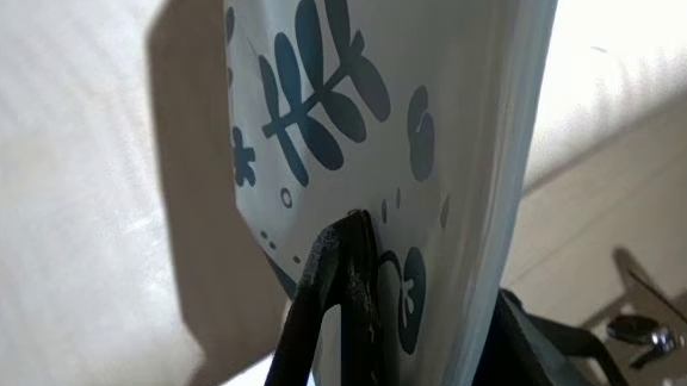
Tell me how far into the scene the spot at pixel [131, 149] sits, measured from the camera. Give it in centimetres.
32.8 centimetres.

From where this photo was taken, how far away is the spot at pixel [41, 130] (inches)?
12.6 inches.

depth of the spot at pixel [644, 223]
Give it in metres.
1.248 metres.

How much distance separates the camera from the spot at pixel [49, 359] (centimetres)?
30.4 centimetres.

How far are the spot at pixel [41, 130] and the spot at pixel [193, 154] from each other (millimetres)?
63 millimetres.

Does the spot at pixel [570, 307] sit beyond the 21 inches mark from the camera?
Yes.

